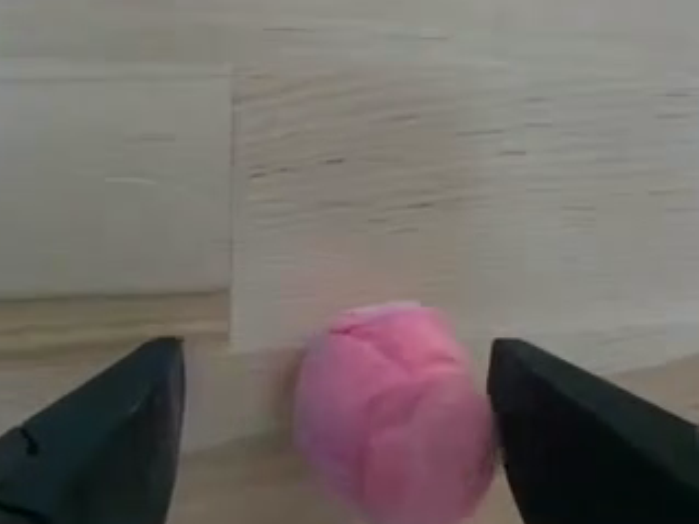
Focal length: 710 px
Need depth of pixel <695, 314> from the camera.
Answer:
14.2 centimetres.
Find the depth of pixel <314, 400>.
Answer:
11.2 centimetres.
Range to pixel <283, 25>?
Answer:
10.6 centimetres.
